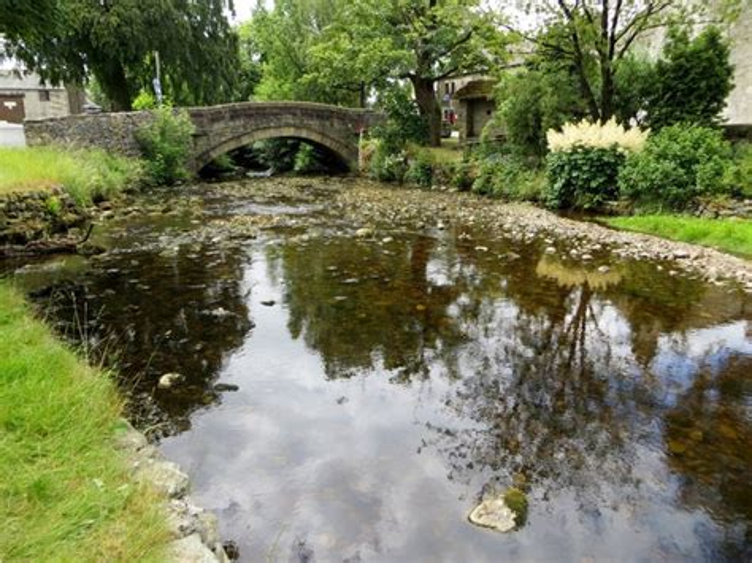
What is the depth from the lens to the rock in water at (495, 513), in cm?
310.7
